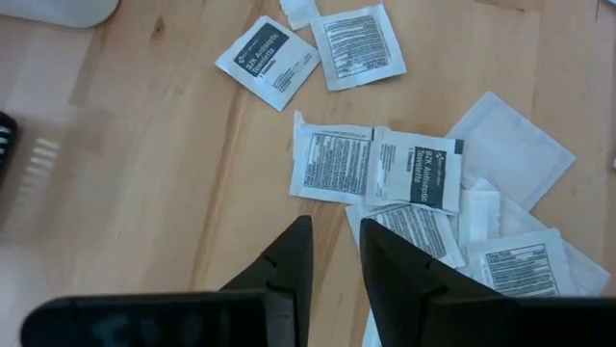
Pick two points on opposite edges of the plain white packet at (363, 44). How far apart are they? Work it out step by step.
Actual span ≈ 5.1 cm
Endpoints: (321, 56), (395, 36)
Span in the image = √((395 - 321)² + (56 - 36)²) = 77 px
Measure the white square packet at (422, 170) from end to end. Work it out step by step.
Actual span ≈ 5.5 cm
Endpoints: (369, 165), (460, 175)
Span in the image = √((460 - 369)² + (175 - 165)²) = 92 px
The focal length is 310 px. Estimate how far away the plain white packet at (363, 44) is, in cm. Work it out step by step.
Depth = focal length × actual span / span in the image = 310 × 5.1 / 77 = 20.5 cm
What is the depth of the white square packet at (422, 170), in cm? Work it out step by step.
Depth = focal length × actual span / span in the image = 310 × 5.5 / 92 = 18.5 cm
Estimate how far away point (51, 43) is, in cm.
22.6
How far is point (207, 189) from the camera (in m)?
0.199
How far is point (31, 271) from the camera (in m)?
0.196
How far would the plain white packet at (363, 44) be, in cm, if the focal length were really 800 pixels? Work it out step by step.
Depth = focal length × actual span / span in the image = 800 × 5.1 / 77 = 53.0 cm
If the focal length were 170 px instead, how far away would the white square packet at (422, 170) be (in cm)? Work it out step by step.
Depth = focal length × actual span / span in the image = 170 × 5.5 / 92 = 10.2 cm
